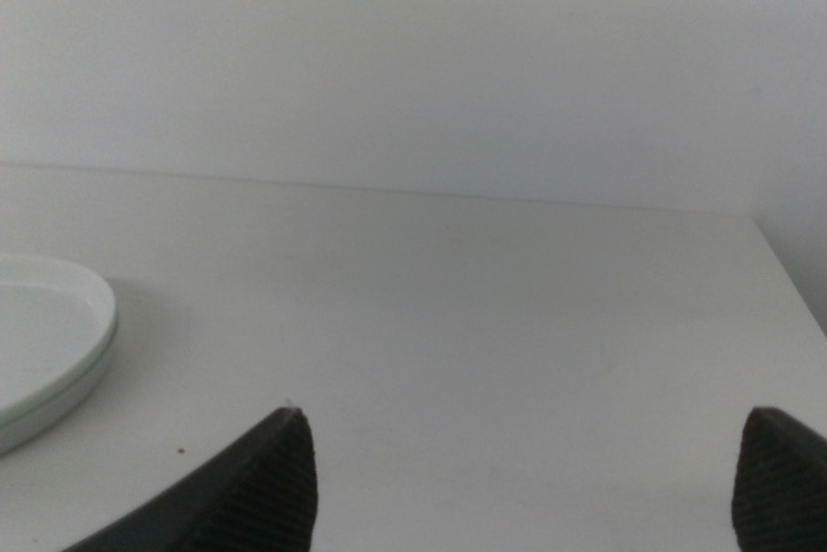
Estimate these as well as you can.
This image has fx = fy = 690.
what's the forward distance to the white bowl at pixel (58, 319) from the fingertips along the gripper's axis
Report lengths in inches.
Around 11.0 in

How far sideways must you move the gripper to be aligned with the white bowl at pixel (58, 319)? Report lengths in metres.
Left 0.265 m

